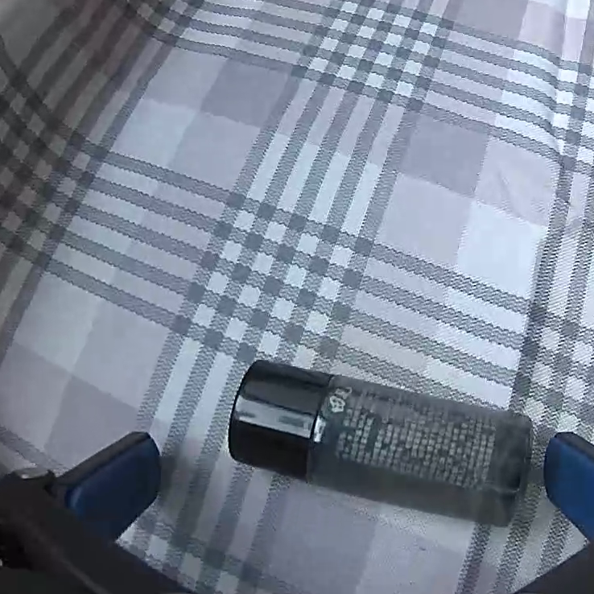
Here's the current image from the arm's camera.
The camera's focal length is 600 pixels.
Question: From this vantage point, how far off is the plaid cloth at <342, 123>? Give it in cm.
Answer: roughly 19.2 cm

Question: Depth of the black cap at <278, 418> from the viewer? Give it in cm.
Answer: roughly 13.8 cm

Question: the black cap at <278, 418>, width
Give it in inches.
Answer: roughly 0.8 in

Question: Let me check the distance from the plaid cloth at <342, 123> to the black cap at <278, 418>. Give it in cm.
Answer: roughly 10.2 cm

